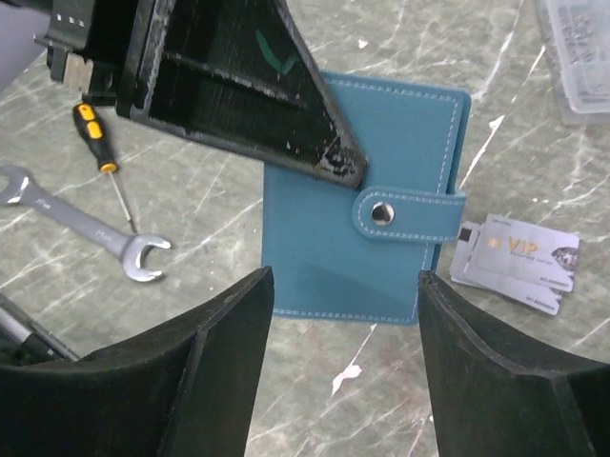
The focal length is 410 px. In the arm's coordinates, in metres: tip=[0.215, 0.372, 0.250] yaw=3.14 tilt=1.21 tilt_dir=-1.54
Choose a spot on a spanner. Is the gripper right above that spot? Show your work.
Spanner: at (127, 247)
Spot straight below the gripper: (351, 295)
Gap right in the image ~ -0.239 m
Gap up in the image ~ 0.082 m
Image right, in the arm's axes = (cos(yaw), sin(yaw)) = (cos(3.14), sin(3.14)) = (-1.000, 0.002)
Image up, in the arm's axes = (-sin(yaw), cos(yaw)) = (-0.002, -1.000)
Move = gap right * image right + gap up * image up = -0.239 * (-1.000, 0.002) + 0.082 * (-0.002, -1.000) = (0.239, -0.082) m
Target = tip + move = (0.215, 0.372) + (0.239, -0.082) = (0.454, 0.290) m
Length of the move = sqrt(0.239**2 + (-0.082)**2) = 0.253 m
Lined up (within 0.02 m)? 0.253 >= 0.02, so no
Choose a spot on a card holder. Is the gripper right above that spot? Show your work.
Card holder: at (352, 238)
Spot straight below the gripper: (351, 295)
Gap right in the image ~ 0.001 m
Gap up in the image ~ 0.022 m
Image right, in the arm's axes = (cos(yaw), sin(yaw)) = (cos(3.14), sin(3.14)) = (-1.000, 0.002)
Image up, in the arm's axes = (-sin(yaw), cos(yaw)) = (-0.002, -1.000)
Move = gap right * image right + gap up * image up = 0.001 * (-1.000, 0.002) + 0.022 * (-0.002, -1.000) = (-0.001, -0.022) m
Target = tip + move = (0.215, 0.372) + (-0.001, -0.022) = (0.214, 0.350) m
Length of the move = sqrt((-0.001)**2 + (-0.022)**2) = 0.022 m
Lined up (within 0.02 m)? 0.022 >= 0.02, so no
